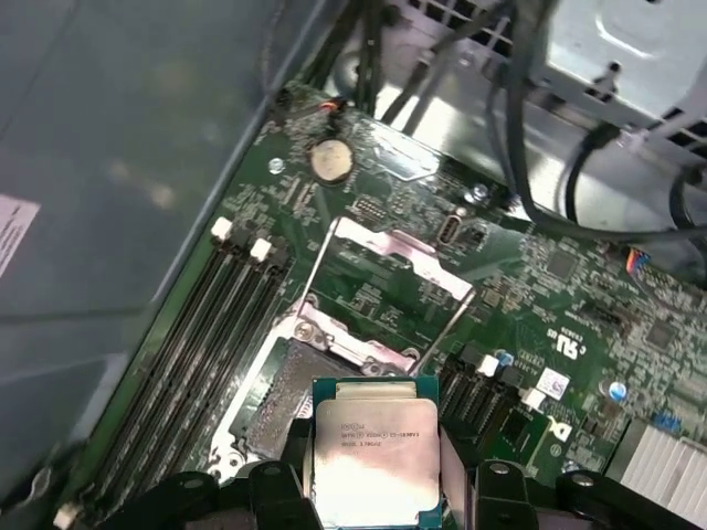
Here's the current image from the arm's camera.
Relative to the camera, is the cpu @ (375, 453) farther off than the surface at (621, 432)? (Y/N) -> N
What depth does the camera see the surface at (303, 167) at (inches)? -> 8.6 in
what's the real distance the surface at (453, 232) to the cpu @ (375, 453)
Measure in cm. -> 10.4 cm
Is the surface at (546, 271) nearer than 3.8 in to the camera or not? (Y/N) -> N
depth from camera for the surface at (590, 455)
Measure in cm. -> 20.8 cm
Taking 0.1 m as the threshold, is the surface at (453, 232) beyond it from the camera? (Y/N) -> Y
